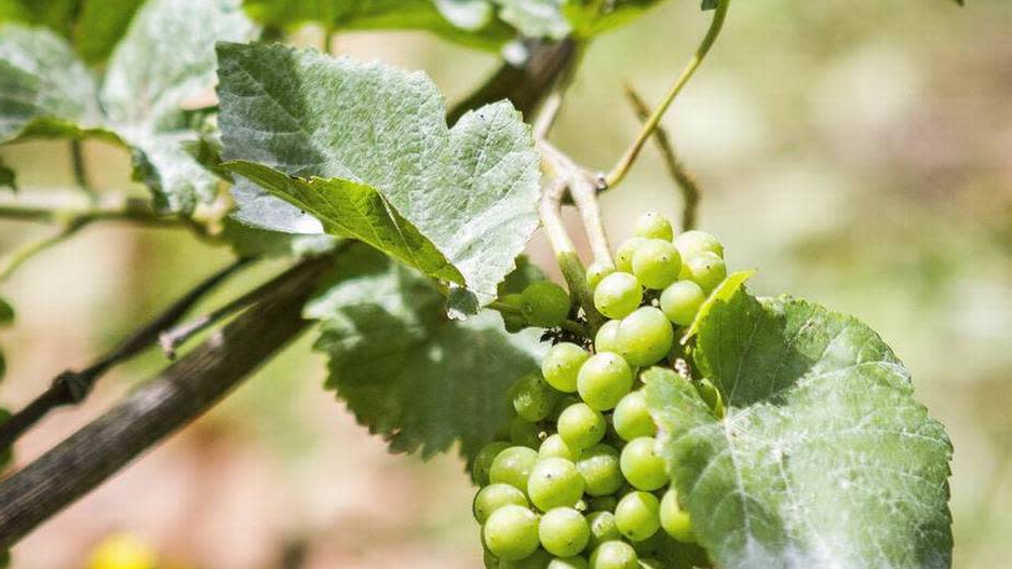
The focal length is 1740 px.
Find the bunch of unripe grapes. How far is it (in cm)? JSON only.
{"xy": [583, 563], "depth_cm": 35.9}
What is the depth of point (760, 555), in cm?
33.8
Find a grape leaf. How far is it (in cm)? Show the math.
Location: (383, 159)
Opposite edges: (223, 82), (530, 230)
Size in pixels = √((530 − 223)² + (230 − 82)²) = 341 px
Actual size ≈ 7.5 cm
Depth = focal length × actual size / size in pixels = 1740 × 7.5 / 341 = 38.3 cm
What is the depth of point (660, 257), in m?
0.36
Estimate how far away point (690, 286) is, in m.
0.36
